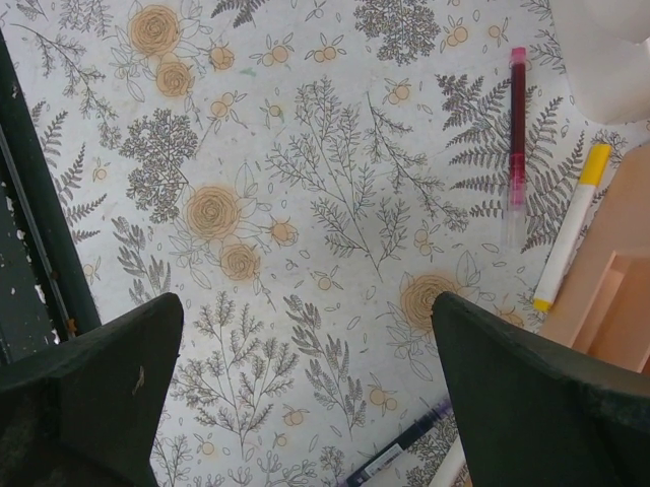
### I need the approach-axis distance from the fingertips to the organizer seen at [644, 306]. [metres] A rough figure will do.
About 0.06 metres, forward only.

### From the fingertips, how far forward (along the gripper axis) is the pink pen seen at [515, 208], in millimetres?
135 millimetres more.

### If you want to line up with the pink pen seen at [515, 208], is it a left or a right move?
I'd say right.

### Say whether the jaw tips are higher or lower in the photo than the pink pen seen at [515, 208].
In the photo, the jaw tips appear lower than the pink pen seen at [515, 208].

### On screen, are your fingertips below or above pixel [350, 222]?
The fingertips appear below pixel [350, 222] in the picture.

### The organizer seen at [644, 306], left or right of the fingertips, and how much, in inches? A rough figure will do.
8 inches right, approximately.

